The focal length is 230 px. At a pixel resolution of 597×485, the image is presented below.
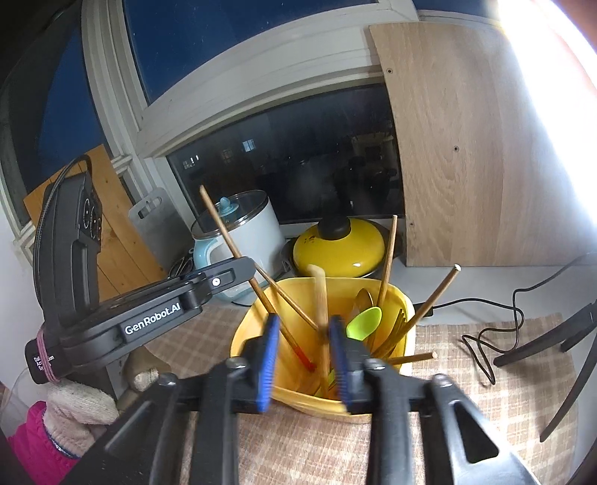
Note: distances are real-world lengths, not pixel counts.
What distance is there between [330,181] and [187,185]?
435 millimetres

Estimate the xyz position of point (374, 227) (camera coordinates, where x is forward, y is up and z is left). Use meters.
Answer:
(0.361, 0.054, -0.121)

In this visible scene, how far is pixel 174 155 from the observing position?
0.548m

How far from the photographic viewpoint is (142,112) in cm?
41.1

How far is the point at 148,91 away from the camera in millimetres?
382

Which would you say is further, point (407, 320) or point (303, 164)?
point (303, 164)

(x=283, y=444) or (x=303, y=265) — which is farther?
(x=303, y=265)

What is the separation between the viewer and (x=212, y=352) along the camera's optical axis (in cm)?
35.6

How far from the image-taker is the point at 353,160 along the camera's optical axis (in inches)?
16.93

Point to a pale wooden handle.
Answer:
[321, 295]

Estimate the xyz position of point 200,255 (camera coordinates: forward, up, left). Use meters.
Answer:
(0.366, 0.007, 0.170)

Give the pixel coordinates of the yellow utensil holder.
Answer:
[257,324]

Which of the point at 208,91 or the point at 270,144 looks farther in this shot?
the point at 270,144

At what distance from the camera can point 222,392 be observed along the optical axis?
63 mm

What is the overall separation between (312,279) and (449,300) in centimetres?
24.3

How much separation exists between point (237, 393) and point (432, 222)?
368 mm

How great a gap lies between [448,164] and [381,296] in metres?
0.242

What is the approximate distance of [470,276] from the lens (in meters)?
0.324

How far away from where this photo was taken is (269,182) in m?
0.530
